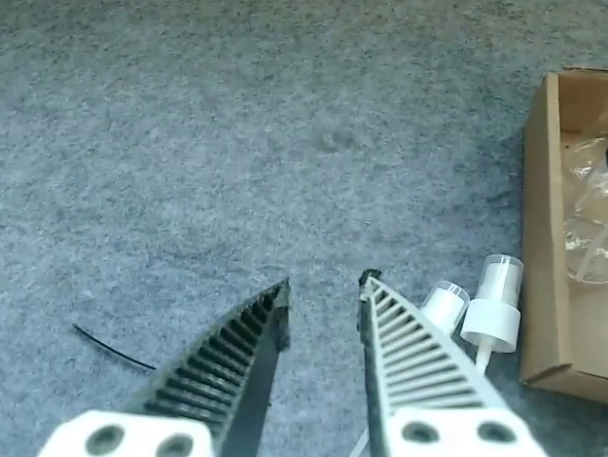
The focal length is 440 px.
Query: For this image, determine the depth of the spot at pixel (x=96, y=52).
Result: about 32.4 cm
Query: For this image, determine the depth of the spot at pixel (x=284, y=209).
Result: about 24.7 cm
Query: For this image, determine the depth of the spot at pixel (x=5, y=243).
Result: about 25.2 cm
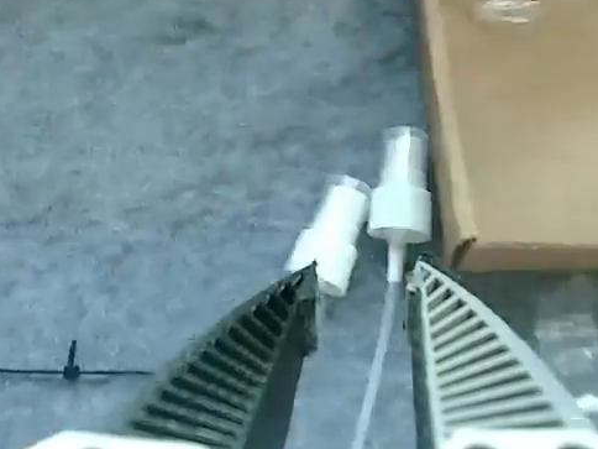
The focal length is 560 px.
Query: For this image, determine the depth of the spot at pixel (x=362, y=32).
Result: about 24.3 cm
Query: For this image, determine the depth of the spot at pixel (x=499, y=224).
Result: about 20.6 cm
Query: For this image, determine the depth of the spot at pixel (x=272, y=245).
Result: about 21.8 cm
